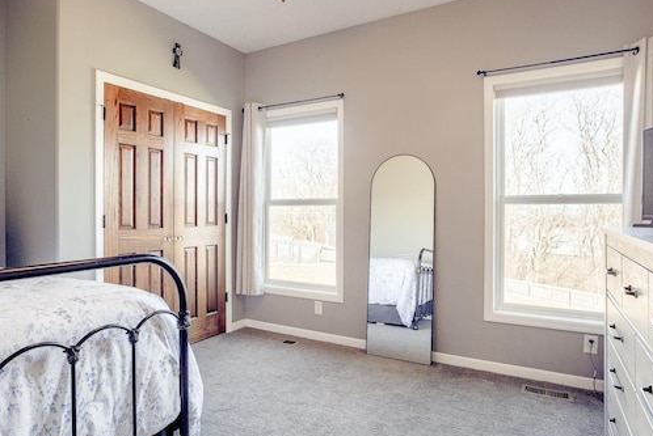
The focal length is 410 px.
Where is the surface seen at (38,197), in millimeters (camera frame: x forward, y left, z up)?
(2683, 1976, 144)

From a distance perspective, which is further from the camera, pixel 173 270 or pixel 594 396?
pixel 594 396

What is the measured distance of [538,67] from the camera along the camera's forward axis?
2.94 meters

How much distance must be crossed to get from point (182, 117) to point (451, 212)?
236 centimetres

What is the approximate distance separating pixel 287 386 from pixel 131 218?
1.71 metres

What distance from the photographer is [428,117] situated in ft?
10.8

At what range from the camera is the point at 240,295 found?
160 inches

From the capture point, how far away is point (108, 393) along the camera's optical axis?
1470mm

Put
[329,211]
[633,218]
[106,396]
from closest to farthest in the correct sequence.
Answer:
[106,396], [633,218], [329,211]

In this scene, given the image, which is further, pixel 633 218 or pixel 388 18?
pixel 388 18

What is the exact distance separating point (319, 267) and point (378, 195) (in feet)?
3.02

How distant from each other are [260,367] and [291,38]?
9.56 ft

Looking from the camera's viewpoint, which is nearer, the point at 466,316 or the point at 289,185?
the point at 466,316

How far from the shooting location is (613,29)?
2748 mm

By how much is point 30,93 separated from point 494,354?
382cm

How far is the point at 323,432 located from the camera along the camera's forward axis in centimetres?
214

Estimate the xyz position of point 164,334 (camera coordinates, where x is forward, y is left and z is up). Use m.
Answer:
(1.70, 0.70, -0.50)

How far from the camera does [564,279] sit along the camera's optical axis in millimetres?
2970

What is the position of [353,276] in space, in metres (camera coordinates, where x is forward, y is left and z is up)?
(3.60, -0.23, -0.52)

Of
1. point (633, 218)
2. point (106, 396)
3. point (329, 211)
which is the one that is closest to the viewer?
point (106, 396)

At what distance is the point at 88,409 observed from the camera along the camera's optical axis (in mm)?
1398

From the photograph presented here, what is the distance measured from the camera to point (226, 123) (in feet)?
12.9

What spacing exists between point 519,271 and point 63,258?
126 inches
